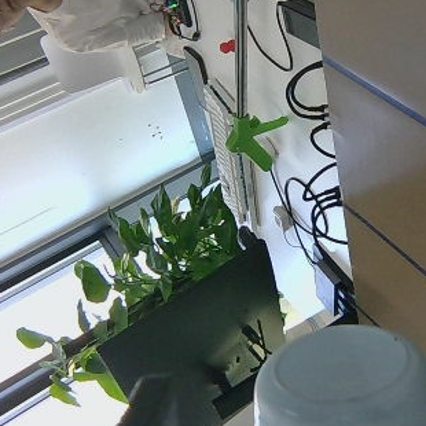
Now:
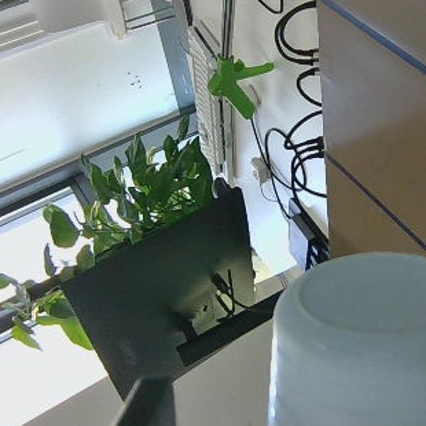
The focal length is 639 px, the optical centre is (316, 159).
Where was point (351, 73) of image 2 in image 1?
[360, 129]
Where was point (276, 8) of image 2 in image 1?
[286, 66]
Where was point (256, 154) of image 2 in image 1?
[277, 203]
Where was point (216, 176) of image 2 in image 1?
[240, 225]
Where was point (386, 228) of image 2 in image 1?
[408, 274]
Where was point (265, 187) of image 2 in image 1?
[289, 234]
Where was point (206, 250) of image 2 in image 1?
[235, 303]
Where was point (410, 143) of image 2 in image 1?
[422, 193]
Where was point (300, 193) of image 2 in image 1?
[322, 239]
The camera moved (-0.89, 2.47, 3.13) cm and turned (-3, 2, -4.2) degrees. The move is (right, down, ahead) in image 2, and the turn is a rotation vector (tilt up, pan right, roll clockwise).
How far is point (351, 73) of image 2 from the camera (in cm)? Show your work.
Same point in image 1: (360, 129)
Lens distortion: small
Without the rotation = (360, 129) rotated by (3, -2, 4.2) degrees = (341, 98)
Parallax in y = 98 - 73 = 25 px
Pixels from centre = 98 - 159 = -61 px
Depth = (focal length × move down - pixels from centre × move ahead) / parallax = (639 × 2.47 - (-61) × 3.13) / 25 = (1578.33 - (-190.93)) / 25 = 1769.26 / 25 = 70.8 cm
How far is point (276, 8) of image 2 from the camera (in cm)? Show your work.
Same point in image 1: (286, 66)
Lens distortion: small
Without the rotation = (286, 66) rotated by (3, -2, 4.2) degrees = (271, 29)
Parallax in y = 29 - 8 = 21 px
Pixels from centre = 29 - 159 = -130 px
Depth = (focal length × move down - pixels from centre × move ahead) / parallax = (639 × 2.47 - (-130) × 3.13) / 21 = (1578.33 - (-406.9)) / 21 = 1985.23 / 21 = 94.5 cm
